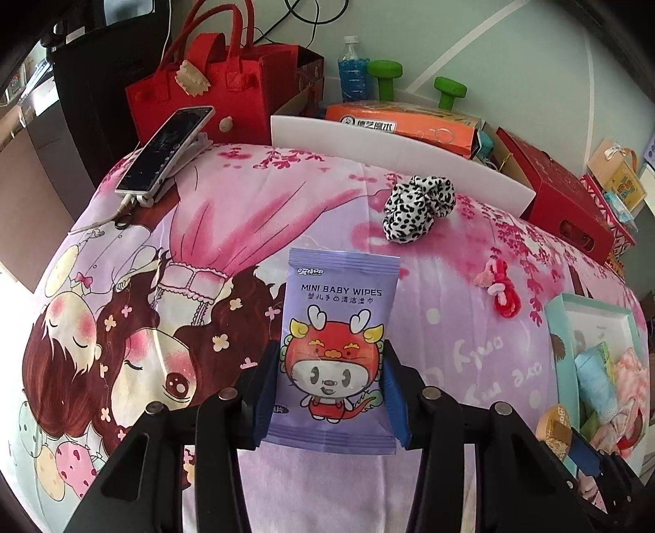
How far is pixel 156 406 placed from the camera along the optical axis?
6.3cm

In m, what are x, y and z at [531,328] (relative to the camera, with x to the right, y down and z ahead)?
(0.212, 0.048, 0.192)

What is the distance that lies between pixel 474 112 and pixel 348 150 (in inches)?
16.67

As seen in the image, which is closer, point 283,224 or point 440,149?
point 283,224

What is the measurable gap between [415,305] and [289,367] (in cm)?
13.1

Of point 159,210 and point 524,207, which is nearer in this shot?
point 159,210

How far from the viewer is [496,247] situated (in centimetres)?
24.2

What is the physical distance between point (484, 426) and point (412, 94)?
64.2 centimetres

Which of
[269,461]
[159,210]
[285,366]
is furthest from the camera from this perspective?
[159,210]

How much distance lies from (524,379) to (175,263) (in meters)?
0.334

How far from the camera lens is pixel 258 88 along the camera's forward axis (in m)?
0.255

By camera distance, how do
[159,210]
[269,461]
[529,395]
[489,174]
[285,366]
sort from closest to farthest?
1. [285,366]
2. [269,461]
3. [529,395]
4. [159,210]
5. [489,174]

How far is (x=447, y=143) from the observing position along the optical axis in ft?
0.882

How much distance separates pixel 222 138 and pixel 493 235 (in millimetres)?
417

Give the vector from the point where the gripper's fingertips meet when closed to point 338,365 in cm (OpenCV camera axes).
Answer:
(0.5, -0.1, -3.2)

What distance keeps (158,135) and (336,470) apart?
16.57 inches

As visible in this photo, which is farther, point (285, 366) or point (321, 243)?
point (321, 243)

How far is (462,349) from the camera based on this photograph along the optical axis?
0.179 m

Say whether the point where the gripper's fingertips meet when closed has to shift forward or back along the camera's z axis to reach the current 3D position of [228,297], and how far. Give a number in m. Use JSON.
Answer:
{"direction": "forward", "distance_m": 0.053}

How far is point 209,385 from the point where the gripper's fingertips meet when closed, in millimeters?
89

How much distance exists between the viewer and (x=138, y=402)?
13.1 centimetres

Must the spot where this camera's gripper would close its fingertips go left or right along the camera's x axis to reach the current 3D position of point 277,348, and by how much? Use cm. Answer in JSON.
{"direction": "left", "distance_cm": 2.1}

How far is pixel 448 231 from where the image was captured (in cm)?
24.5

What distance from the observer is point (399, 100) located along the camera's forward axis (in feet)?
1.515

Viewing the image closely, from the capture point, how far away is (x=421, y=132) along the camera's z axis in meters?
0.283

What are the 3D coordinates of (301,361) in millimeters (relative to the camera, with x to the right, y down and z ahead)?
(-10, 32, 100)

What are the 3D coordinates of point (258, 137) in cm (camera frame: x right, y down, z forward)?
(-10.2, -21.9, 32.5)
